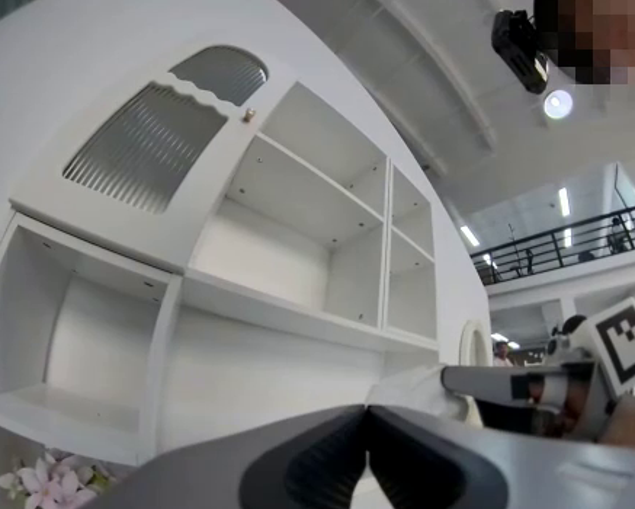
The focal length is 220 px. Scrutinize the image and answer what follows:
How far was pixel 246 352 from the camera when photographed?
1.692ft

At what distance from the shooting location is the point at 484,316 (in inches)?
66.40

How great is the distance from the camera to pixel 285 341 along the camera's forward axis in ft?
1.902

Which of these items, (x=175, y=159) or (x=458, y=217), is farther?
(x=458, y=217)

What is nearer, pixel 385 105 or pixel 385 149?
pixel 385 149

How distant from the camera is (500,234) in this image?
4.569m

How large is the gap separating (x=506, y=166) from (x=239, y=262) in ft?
19.707

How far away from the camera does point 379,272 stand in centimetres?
53.7

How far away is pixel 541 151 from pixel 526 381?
20.234 ft

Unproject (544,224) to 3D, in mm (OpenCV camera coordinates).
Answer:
(5224, -983, 3566)

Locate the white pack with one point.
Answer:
(411, 383)

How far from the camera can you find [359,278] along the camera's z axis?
59.6 centimetres

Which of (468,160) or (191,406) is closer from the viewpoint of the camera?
(191,406)

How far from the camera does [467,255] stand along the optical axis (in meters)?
1.787

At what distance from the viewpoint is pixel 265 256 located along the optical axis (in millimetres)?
644

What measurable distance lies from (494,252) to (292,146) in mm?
4829

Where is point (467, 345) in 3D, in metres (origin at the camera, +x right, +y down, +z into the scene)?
(0.996, 0.591, 1.162)

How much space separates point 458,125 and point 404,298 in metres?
5.092
